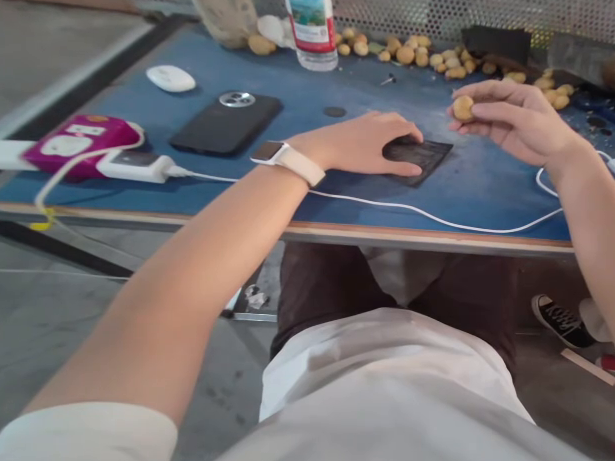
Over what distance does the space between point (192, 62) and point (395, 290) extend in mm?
938

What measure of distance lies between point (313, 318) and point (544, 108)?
49.0cm

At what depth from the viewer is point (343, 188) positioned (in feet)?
1.265

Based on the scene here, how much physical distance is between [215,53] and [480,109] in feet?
1.638

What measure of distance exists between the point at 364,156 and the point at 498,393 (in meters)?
0.417

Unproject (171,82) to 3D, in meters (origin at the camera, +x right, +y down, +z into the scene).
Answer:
(-0.166, -0.258, 0.530)

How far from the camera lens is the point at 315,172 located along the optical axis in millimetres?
344

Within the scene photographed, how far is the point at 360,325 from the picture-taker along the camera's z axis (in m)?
0.459

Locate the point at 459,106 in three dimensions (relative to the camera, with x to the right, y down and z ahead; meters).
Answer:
(0.151, -0.169, 0.303)

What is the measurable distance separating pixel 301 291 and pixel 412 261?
0.691 m

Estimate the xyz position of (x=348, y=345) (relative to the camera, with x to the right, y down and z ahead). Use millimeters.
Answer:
(53, 216, 429)

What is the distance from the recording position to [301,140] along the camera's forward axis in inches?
14.62

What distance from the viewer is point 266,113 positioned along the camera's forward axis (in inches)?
19.64

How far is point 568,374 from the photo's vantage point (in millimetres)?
759

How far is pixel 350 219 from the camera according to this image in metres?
0.360

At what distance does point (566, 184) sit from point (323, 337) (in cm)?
42.6

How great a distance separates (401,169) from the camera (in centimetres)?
37.0

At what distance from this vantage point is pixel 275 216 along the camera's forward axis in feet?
1.107
